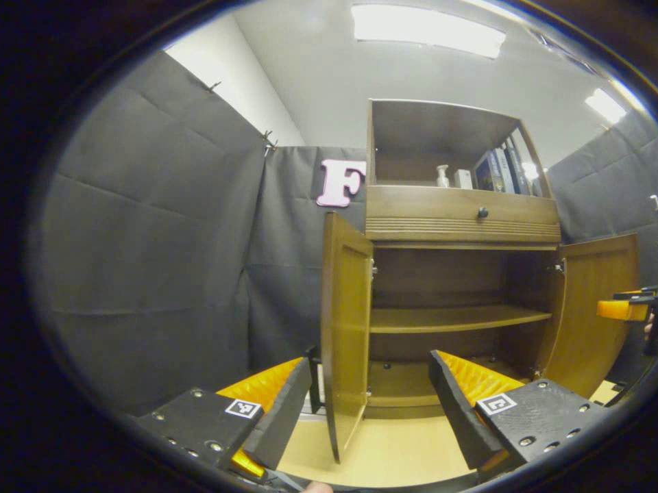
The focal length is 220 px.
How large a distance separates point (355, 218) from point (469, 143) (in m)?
0.711

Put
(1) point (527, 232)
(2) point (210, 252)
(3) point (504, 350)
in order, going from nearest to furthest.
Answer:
1. (1) point (527, 232)
2. (3) point (504, 350)
3. (2) point (210, 252)

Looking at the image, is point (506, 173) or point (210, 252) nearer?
point (506, 173)

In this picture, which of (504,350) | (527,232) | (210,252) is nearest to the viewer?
(527,232)

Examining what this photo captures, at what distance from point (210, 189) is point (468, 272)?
1220mm

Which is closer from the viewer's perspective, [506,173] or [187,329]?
[506,173]

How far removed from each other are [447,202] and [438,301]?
47.2 cm

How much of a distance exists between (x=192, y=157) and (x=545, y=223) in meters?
1.367

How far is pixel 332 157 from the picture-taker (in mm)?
1239

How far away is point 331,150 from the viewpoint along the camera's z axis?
1252 mm

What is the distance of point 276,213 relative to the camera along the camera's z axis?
111.5 cm

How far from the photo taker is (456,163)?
0.778 meters

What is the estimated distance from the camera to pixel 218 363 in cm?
78.1

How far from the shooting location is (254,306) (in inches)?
39.91

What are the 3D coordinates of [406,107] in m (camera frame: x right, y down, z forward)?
(0.245, -0.558, 0.584)

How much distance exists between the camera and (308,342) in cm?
95.9

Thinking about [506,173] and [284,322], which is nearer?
[506,173]

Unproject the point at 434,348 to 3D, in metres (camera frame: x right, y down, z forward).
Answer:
(0.407, 0.471, 0.720)

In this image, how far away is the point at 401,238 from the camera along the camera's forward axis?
0.450 metres

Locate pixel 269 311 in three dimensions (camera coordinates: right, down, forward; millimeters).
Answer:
(-302, 353, 1004)

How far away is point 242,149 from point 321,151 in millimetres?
494

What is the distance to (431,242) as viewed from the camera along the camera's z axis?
0.442 metres

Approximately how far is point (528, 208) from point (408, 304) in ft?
1.838
